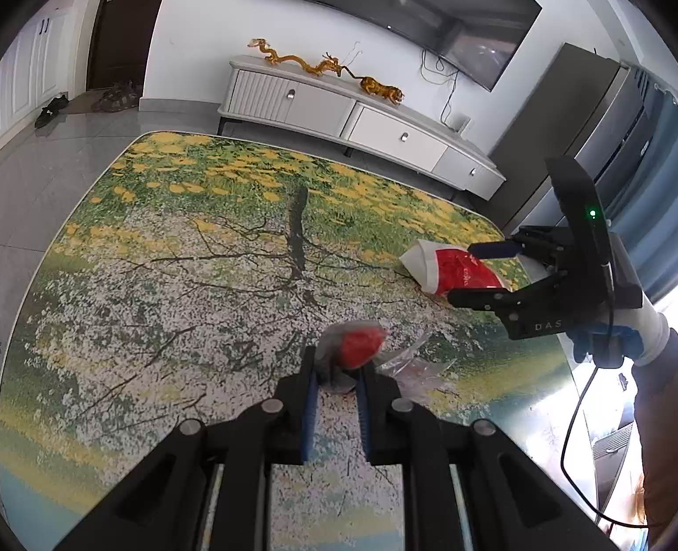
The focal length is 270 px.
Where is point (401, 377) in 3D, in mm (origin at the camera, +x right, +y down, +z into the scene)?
(43, 70, 172)

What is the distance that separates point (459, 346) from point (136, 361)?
0.783ft

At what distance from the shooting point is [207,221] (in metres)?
0.194

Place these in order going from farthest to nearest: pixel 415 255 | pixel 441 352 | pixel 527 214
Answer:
1. pixel 527 214
2. pixel 415 255
3. pixel 441 352

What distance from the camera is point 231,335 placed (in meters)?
0.148

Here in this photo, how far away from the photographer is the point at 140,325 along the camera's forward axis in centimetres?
12.5

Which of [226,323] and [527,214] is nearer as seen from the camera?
[226,323]

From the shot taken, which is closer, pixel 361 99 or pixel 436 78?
pixel 361 99

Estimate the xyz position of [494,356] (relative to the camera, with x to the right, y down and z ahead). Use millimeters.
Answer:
(152, 78, 224)

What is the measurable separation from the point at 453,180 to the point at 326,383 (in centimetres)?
177.8

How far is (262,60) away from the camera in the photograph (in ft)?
3.232

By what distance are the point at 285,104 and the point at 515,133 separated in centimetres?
162.5

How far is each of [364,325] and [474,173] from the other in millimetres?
1813

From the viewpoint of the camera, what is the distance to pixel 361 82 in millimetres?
1195

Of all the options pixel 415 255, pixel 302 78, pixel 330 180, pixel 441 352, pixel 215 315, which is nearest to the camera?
pixel 215 315

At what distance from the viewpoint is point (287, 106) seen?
109.0 cm

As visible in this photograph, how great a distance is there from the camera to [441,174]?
152.8 cm

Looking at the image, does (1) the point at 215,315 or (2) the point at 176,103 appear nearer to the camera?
(1) the point at 215,315

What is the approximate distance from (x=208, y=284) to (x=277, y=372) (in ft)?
0.237

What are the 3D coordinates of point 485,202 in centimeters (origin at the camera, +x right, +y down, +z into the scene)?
(110.1, -55.4, 177.1)

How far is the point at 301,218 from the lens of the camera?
0.239 meters

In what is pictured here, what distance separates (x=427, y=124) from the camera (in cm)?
132.2

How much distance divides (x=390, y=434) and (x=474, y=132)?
210.4 centimetres
